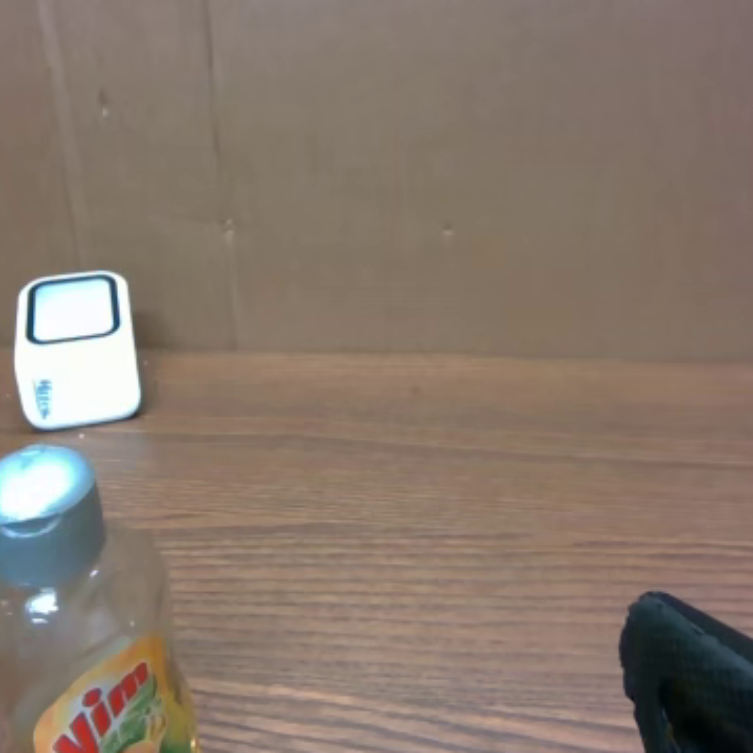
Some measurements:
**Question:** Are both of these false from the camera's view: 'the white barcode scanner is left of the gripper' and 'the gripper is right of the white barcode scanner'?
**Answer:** No

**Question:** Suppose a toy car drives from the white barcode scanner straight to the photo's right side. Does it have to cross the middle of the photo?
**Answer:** Yes

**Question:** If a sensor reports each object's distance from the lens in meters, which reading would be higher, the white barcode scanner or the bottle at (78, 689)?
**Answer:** The white barcode scanner

